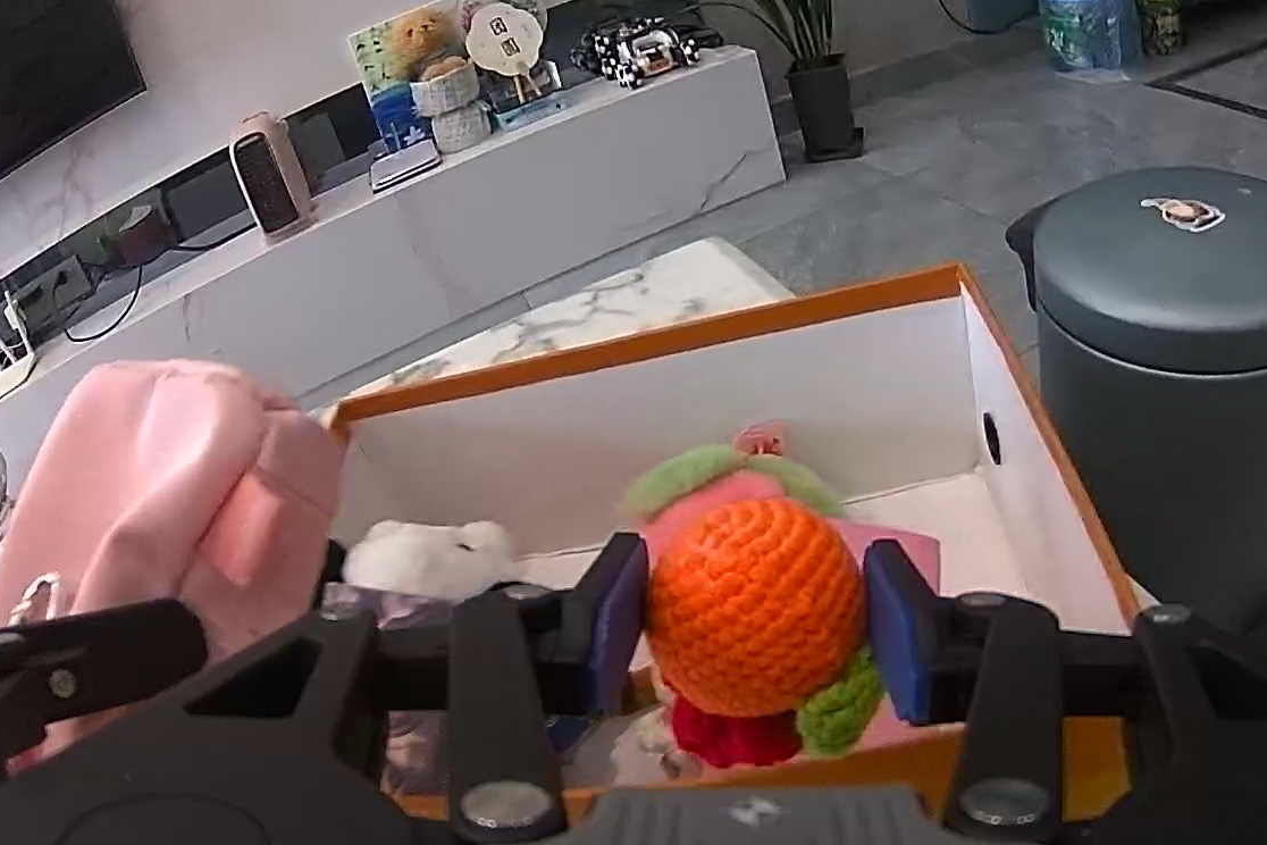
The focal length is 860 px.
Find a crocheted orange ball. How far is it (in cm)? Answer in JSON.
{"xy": [757, 603], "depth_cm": 11.8}
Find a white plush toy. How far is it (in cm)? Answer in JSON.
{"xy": [442, 562], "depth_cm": 29.2}
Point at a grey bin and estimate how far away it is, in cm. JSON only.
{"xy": [1185, 295], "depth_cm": 50.4}
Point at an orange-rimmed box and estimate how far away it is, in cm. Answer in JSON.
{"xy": [896, 387], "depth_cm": 37.7}
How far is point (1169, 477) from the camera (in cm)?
56.3
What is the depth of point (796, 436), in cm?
38.8
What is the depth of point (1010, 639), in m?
0.087
